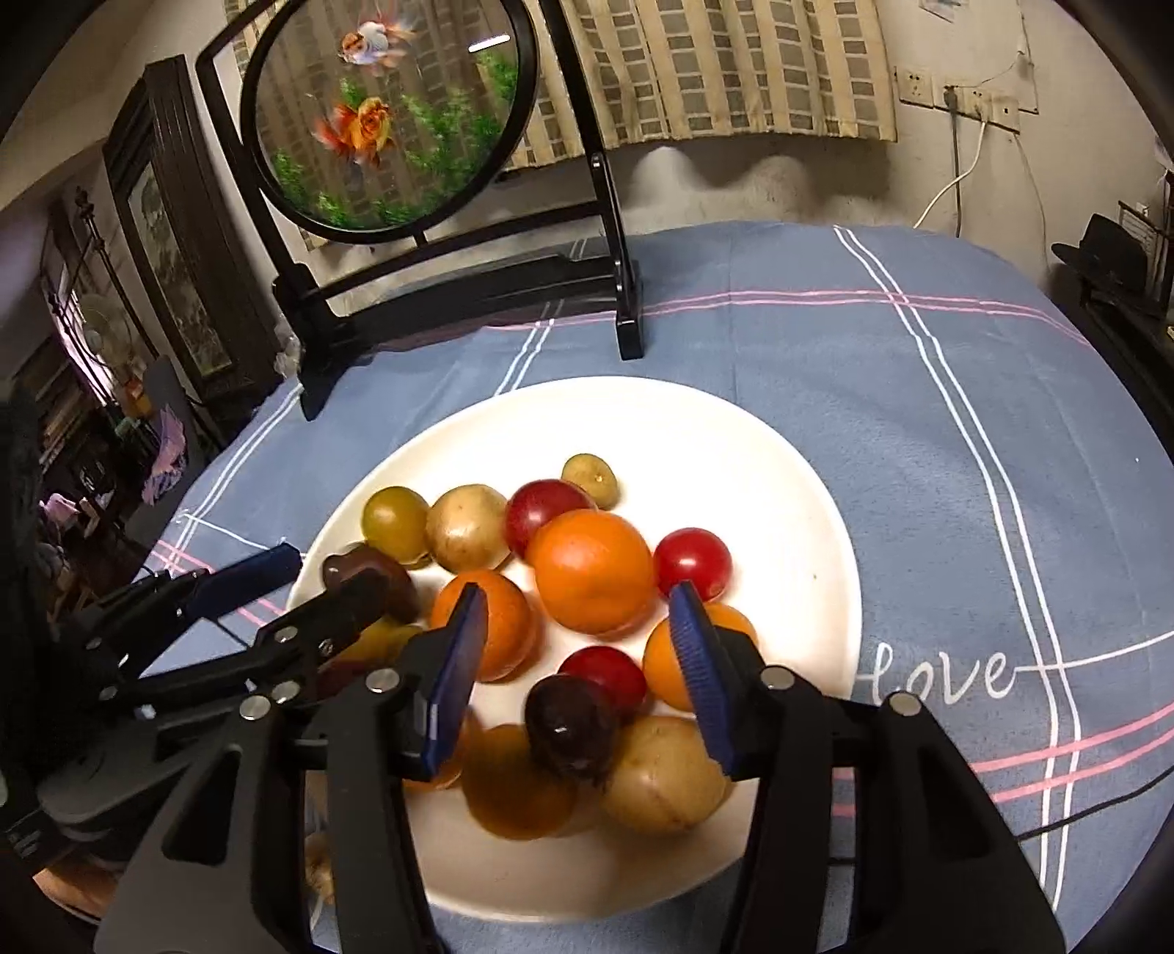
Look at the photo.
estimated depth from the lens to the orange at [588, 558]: 0.15 m
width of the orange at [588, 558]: 0.04 m
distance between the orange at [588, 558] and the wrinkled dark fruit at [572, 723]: 0.06 m
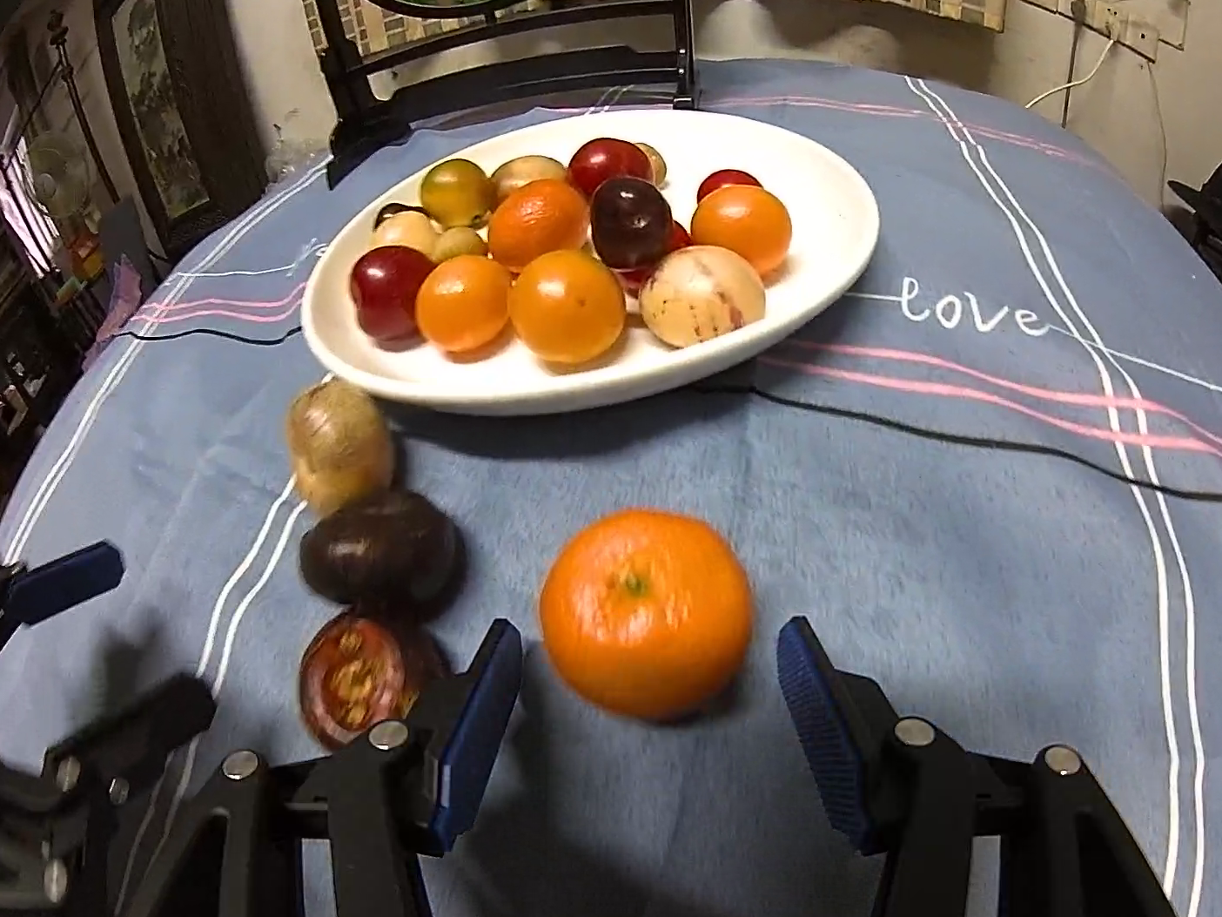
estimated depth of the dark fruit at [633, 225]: 0.15 m
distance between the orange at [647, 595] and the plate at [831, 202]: 0.20 m
